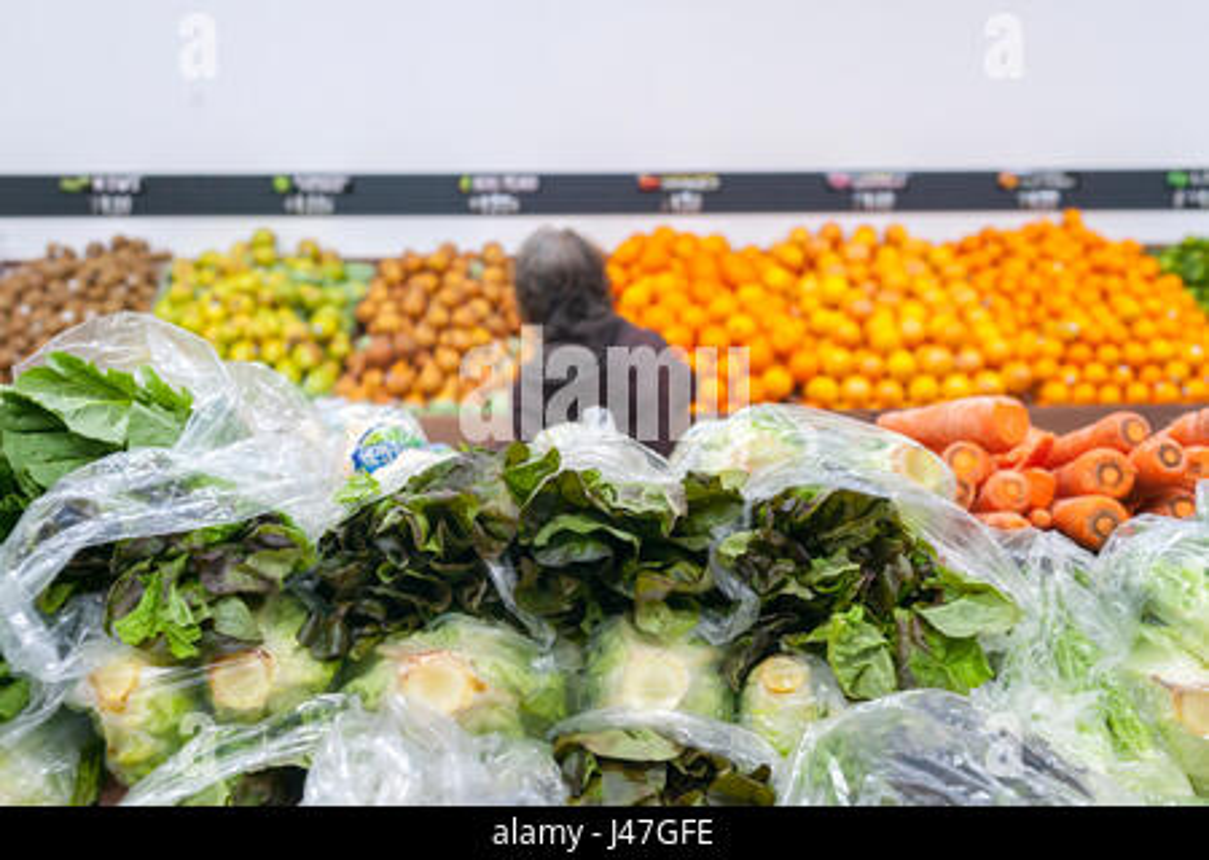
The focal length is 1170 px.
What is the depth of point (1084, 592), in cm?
87.1
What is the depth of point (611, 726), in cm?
76.5
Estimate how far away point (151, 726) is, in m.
0.769
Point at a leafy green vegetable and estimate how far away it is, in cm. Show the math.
Position in the image: (861, 595)
Opposite edges: (729, 536), (990, 667)
Size in the image = √((990 - 729)² + (667 - 536)²) = 292 px
Physical size ≈ 20.0 cm
Distance = focal length × physical size / size in the image = 1170 × 20.0 / 292 = 80.1 cm
